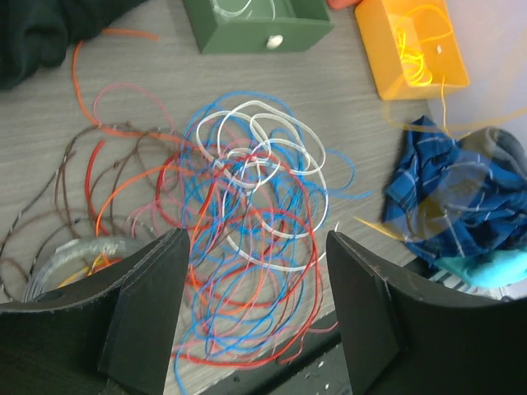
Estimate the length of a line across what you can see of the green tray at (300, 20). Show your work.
True span ~ 18.8 cm
Edge pixels: (192, 27), (333, 27)
Span in the image = 333 - 192 = 141 px
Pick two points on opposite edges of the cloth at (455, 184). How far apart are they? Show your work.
True span ~ 20.0 cm
Edge pixels: (455, 140), (455, 256)
Span in the image = 256 - 140 = 116 px
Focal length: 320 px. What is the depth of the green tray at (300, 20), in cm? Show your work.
Distance = focal length * true span / span in the image = 320 * 18.8 / 141 = 42.7 cm
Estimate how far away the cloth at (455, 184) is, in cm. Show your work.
Distance = focal length * true span / span in the image = 320 * 20.0 / 116 = 55.2 cm
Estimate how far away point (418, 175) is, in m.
0.548
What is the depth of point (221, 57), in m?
0.410
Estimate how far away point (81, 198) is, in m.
0.299
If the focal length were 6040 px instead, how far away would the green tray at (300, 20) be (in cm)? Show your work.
Distance = focal length * true span / span in the image = 6040 * 18.8 / 141 = 805.3 cm
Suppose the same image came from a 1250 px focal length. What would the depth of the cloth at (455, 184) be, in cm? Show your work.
Distance = focal length * true span / span in the image = 1250 * 20.0 / 116 = 215.5 cm
